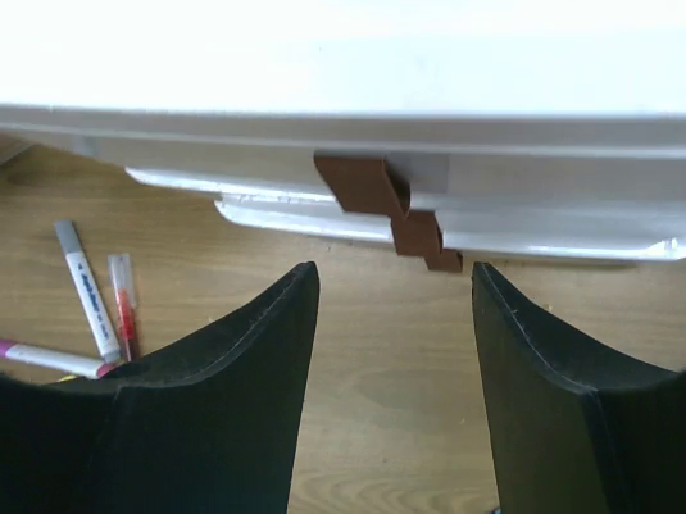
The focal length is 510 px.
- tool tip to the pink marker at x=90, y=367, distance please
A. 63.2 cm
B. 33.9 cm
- B.
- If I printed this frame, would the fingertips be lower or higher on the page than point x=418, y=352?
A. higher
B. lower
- A.
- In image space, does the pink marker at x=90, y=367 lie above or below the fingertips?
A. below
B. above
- A.
